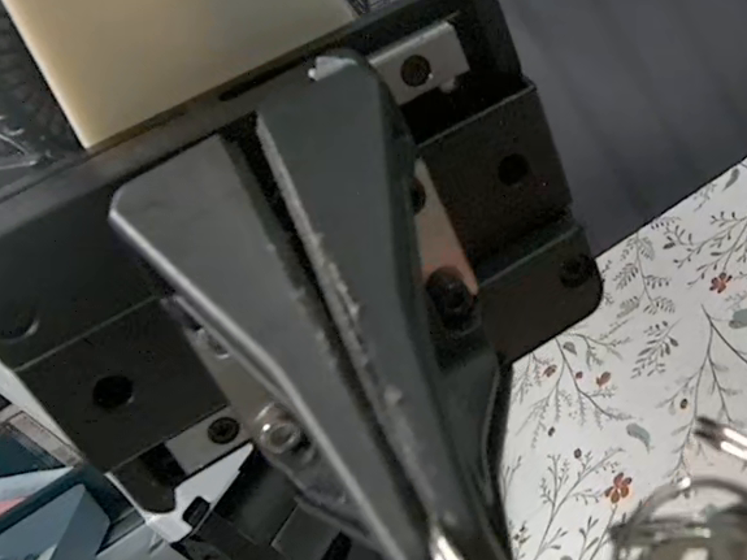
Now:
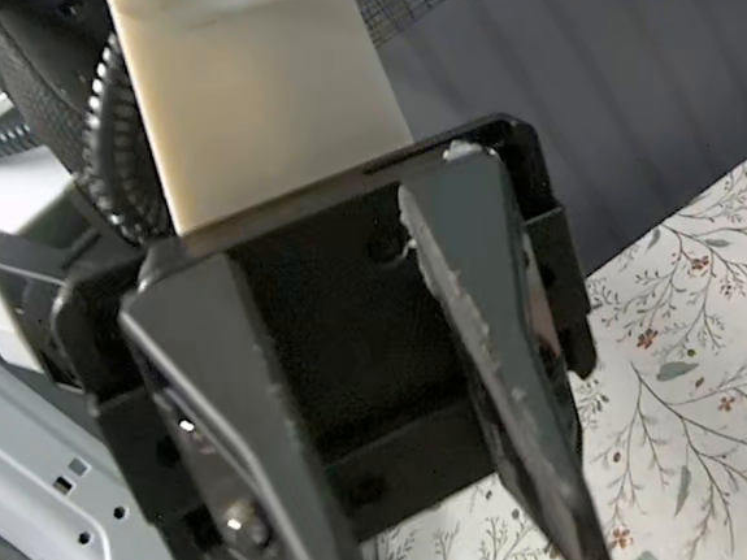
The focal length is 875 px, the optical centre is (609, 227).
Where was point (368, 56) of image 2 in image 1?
moved
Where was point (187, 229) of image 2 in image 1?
moved
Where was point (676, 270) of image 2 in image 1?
out of view
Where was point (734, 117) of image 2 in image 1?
out of view
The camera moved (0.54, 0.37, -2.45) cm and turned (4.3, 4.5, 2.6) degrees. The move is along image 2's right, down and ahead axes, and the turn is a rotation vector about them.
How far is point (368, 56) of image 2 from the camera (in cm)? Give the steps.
In image 1: it moved, so can't triangulate
Depth: about 17.5 cm
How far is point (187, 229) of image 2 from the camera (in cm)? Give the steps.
In image 1: it moved, so can't triangulate
Depth: about 17.7 cm
